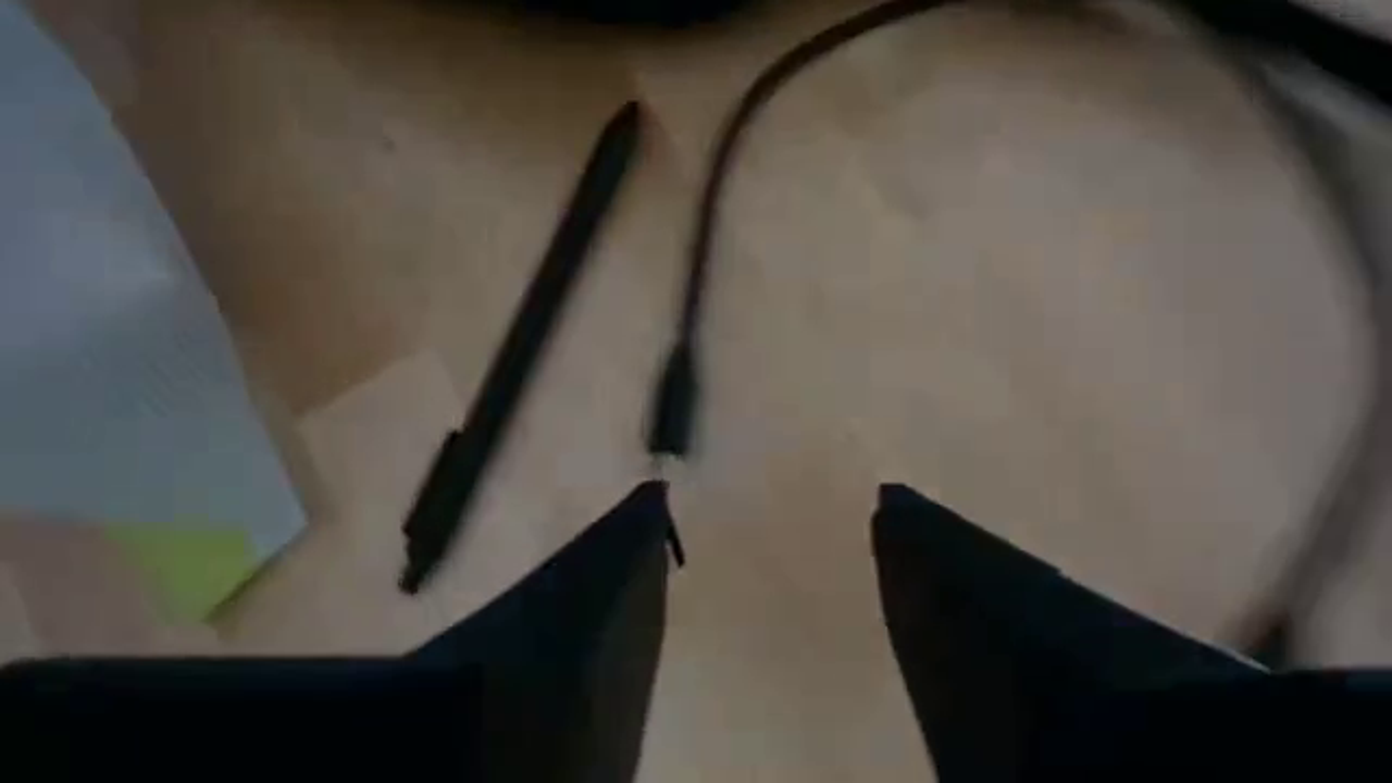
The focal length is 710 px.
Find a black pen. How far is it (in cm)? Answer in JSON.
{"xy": [523, 346], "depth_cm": 19.5}
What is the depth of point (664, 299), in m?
0.196
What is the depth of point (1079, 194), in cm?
19.5
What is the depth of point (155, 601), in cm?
18.9
